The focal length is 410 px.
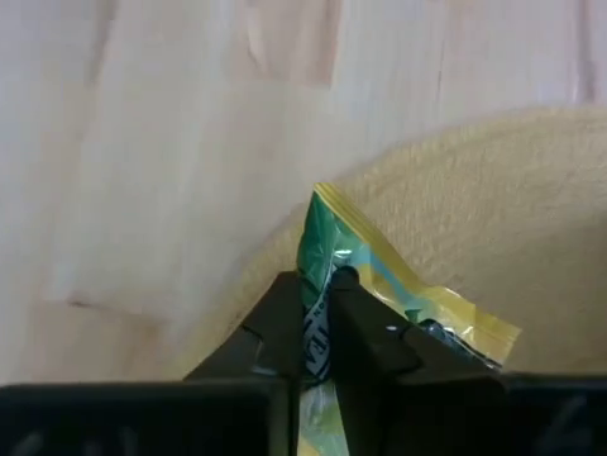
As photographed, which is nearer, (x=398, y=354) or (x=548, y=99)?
(x=398, y=354)

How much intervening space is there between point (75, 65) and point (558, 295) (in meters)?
0.195

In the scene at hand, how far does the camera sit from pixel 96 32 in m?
0.153

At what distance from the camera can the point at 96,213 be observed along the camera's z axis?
0.459ft

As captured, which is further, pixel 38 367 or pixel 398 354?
pixel 38 367

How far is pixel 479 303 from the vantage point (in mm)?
144

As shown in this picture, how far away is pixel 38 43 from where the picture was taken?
0.150m

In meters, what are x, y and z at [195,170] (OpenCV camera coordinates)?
(-0.039, -0.021, 0.146)

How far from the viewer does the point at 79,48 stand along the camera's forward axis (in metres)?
0.151

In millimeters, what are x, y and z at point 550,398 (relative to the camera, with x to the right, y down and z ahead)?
(21, 15, 37)

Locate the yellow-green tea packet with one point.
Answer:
(378, 285)

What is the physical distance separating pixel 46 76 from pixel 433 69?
14.8 cm

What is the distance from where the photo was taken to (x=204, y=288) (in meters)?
0.138

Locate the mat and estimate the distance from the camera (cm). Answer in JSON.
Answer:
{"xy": [511, 215], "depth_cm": 15.2}

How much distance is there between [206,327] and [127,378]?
30 millimetres

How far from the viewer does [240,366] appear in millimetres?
60

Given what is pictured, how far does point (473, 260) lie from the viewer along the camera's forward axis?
14.7cm

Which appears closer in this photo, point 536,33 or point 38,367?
point 38,367

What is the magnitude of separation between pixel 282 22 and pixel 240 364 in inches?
5.59
